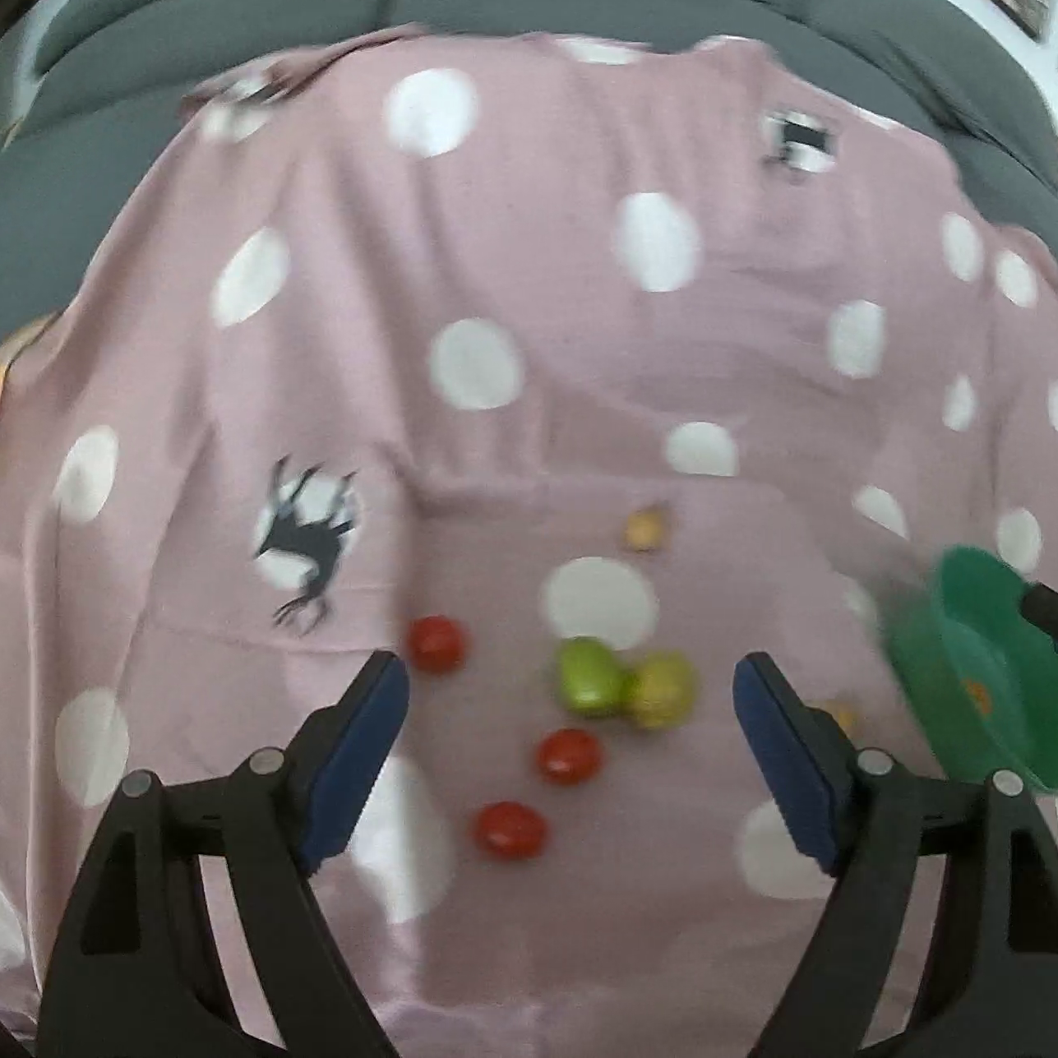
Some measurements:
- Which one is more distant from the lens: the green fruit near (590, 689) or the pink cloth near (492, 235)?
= pink cloth
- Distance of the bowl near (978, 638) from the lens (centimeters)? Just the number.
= 32.1
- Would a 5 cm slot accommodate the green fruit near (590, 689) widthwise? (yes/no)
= yes
